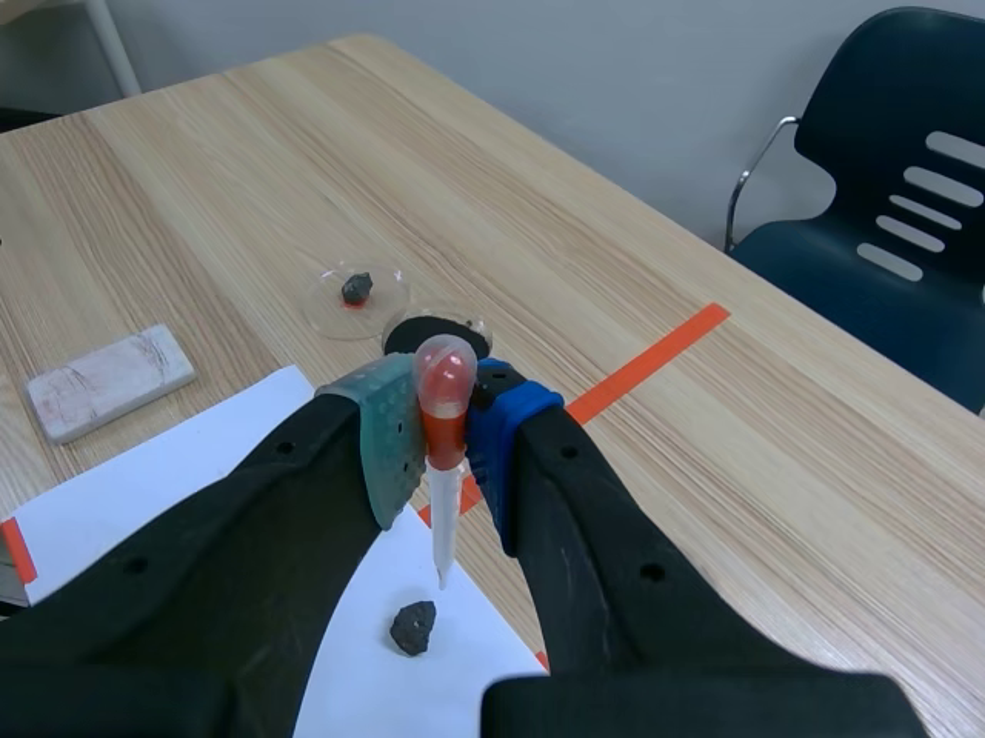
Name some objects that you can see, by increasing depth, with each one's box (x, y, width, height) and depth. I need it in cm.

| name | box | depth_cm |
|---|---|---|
| white paper sheet | [15, 367, 528, 371] | 33.6 |
| black rock | [389, 601, 48, 56] | 34.2 |
| orange tape strip | [460, 475, 22, 40] | 41.0 |
| white marble block | [28, 324, 167, 119] | 42.9 |
| orange tape strip | [566, 303, 164, 121] | 47.9 |
| black rock | [342, 272, 30, 34] | 50.9 |
| clear petri dish | [382, 300, 110, 58] | 50.9 |
| clear petri dish | [303, 261, 106, 79] | 51.3 |
| dark blue chair | [726, 8, 259, 404] | 85.6 |

